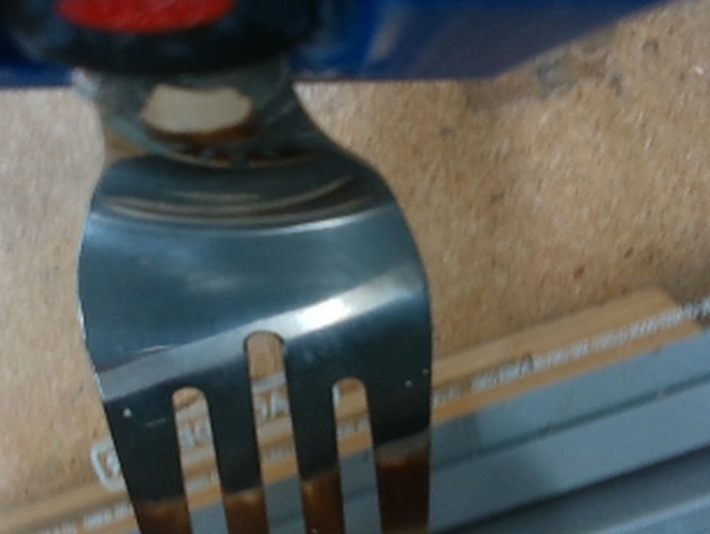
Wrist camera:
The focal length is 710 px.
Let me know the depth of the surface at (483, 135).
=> 20.4 cm
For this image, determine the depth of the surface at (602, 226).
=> 21.1 cm
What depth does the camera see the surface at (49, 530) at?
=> 17.5 cm
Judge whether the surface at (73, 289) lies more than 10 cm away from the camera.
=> yes
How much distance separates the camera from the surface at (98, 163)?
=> 21.0 cm
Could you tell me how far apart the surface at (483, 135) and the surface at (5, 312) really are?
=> 15.7 cm
